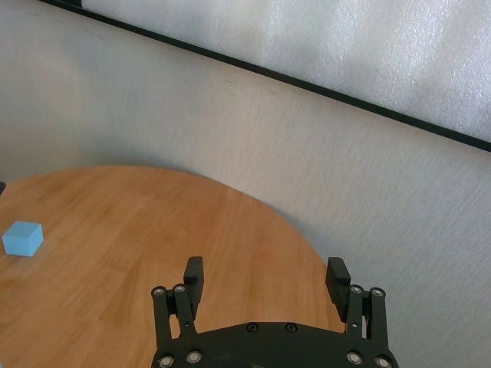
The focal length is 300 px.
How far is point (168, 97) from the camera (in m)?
0.60
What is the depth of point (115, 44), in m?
0.60
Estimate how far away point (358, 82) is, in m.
0.43
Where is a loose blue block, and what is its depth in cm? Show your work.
Position in the image: (23, 238)
Endpoints: (21, 256), (24, 221)
Span in pixels = sqrt((24 - 21)^2 + (256 - 221)^2) = 35 px
Actual span ≈ 4.4 cm
Depth = focal length * actual span / span in pixels = 300 * 4.4 / 35 = 37.7 cm
